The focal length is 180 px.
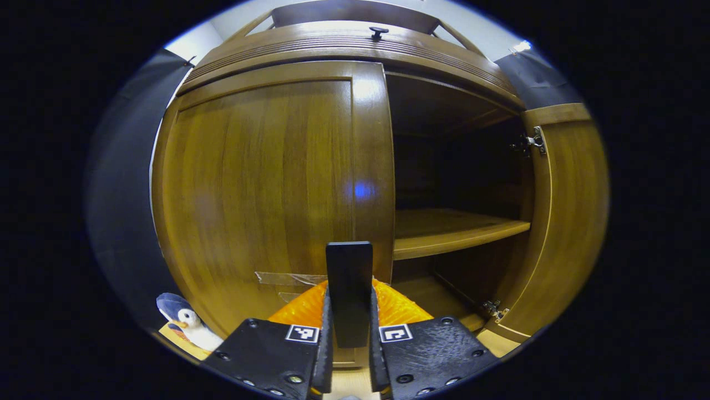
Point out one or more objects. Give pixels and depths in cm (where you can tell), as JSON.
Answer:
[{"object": "dark upright handle", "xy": [349, 278], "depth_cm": 10.7}, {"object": "stuffed penguin toy", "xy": [186, 322]}]

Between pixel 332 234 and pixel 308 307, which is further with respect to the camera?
pixel 332 234

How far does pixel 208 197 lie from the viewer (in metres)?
0.123

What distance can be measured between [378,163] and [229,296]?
0.212 m

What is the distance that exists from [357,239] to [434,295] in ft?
1.488

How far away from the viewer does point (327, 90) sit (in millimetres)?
128

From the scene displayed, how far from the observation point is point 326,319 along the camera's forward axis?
8.0 cm

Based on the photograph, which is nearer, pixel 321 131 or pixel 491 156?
pixel 321 131

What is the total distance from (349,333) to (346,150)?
0.554 ft

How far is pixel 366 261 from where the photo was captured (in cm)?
10.7

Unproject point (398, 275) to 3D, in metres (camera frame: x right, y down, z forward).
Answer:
(0.159, 0.288, 0.558)

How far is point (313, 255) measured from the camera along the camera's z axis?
0.456ft

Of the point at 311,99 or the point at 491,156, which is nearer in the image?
the point at 311,99

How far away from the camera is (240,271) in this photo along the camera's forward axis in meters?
0.133

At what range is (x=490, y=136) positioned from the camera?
0.863ft

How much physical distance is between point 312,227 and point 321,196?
2.9 cm

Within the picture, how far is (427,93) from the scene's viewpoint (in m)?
0.186

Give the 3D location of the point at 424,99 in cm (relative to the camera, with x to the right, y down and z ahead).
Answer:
(10.9, -17.8, 21.1)
